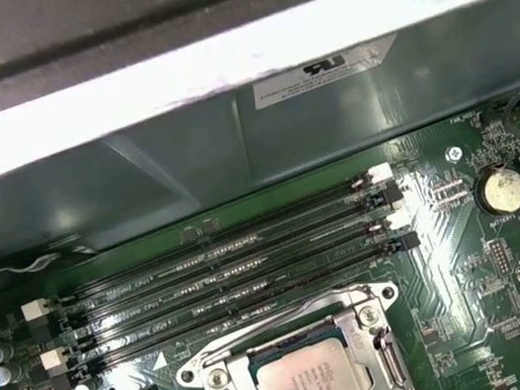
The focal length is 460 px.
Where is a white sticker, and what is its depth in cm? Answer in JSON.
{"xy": [316, 74], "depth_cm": 9.4}
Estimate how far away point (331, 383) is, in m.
0.19
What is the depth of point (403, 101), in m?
0.15
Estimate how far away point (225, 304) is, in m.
0.20
